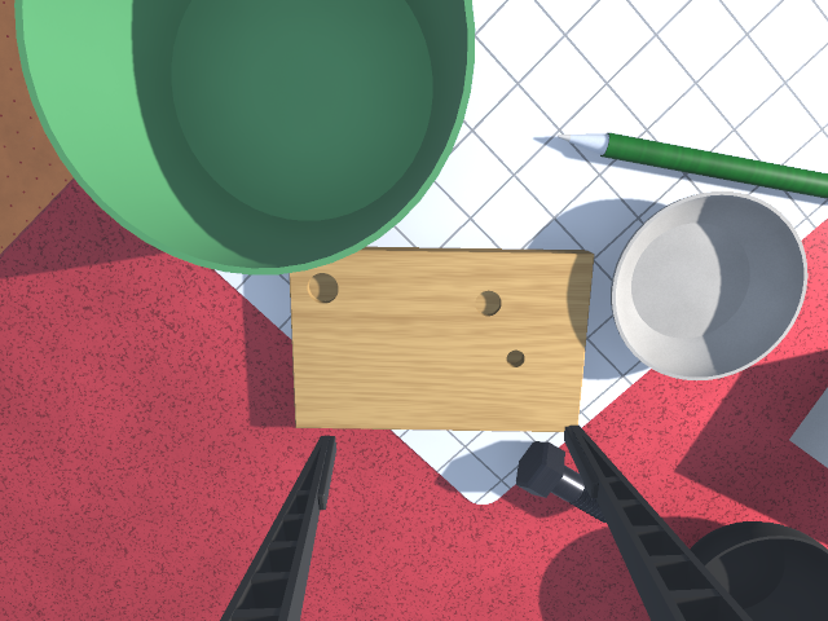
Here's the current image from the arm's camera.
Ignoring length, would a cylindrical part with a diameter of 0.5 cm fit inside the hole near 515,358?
yes
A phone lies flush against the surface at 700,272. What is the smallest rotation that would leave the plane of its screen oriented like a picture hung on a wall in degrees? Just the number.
90
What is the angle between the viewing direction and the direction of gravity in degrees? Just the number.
14
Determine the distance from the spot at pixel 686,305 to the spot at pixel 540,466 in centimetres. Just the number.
10.5
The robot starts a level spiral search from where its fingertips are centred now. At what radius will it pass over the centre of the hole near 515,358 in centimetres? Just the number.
4.0
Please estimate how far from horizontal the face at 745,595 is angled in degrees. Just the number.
0
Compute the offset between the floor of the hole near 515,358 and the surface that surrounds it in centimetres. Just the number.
0.6
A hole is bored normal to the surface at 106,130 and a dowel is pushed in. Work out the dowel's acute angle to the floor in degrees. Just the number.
4
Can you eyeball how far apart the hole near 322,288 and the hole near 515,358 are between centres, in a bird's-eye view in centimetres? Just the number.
9.8
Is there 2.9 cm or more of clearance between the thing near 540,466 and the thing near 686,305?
yes
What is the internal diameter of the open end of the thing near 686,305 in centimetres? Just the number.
8.3
